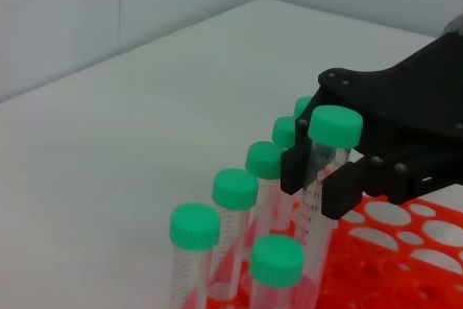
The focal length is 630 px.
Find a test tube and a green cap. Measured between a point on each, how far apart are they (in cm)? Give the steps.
Test tube: at (195, 222), depth ≈ 26.2 cm
Green cap: at (276, 262), depth ≈ 24.5 cm
Difference in the image plane ≈ 3.4 cm
Depth difference = 26.2 - 24.5 = 1.7 cm
Straight-line distance = sqrt(difference in the image plane^2 + depth difference^2) = sqrt(3.4^2 + 1.7^2) = 3.8 cm
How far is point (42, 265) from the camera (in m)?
0.410
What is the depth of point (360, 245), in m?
0.374
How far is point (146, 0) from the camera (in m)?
0.778
